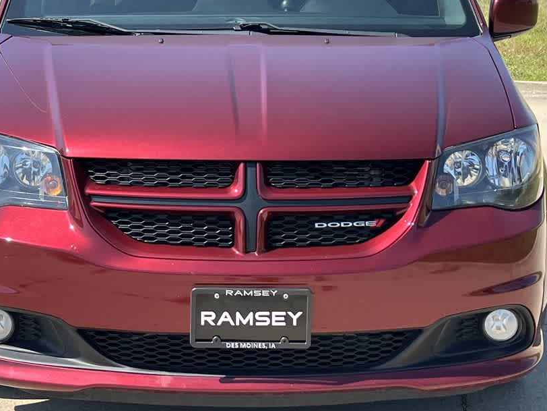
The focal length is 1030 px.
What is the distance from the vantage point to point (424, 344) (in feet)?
9.67

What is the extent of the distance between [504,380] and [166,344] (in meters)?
0.98

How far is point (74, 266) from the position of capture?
9.10 feet

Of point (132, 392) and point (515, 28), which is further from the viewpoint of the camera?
point (515, 28)

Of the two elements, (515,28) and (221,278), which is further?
(515,28)

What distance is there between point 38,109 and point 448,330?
1344mm

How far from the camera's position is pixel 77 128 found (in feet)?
9.54

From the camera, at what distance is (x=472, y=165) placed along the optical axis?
9.85ft

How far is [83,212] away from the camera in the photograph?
2.83 meters

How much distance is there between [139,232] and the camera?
285 centimetres

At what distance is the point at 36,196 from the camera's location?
287 centimetres

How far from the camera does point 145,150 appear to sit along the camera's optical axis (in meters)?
2.83

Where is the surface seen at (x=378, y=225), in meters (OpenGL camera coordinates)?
(0.29, -0.05, -2.91)

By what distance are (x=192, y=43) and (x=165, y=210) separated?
34.1 inches

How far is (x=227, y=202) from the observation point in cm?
282

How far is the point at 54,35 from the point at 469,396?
1.90m

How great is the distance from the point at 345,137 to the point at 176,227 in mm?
534

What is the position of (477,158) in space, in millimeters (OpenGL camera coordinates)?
(588, 135, -3019)

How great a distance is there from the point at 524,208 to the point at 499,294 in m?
0.27

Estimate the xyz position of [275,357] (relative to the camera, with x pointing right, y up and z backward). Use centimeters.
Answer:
(1, -43, -293)

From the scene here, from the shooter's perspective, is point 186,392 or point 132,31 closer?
point 186,392
